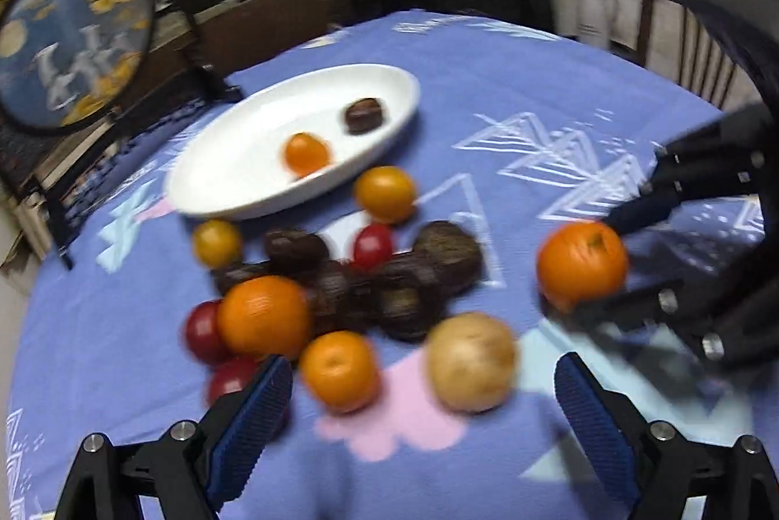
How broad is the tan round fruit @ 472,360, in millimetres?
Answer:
38 mm.
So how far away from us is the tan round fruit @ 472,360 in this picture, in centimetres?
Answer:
13.0 cm.
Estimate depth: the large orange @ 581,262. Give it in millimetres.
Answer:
140 mm.
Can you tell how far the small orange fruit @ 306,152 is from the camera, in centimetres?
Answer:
24.8 cm.
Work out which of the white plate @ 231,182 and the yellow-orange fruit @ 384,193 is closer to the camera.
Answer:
The yellow-orange fruit.
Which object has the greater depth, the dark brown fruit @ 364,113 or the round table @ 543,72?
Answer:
The round table.
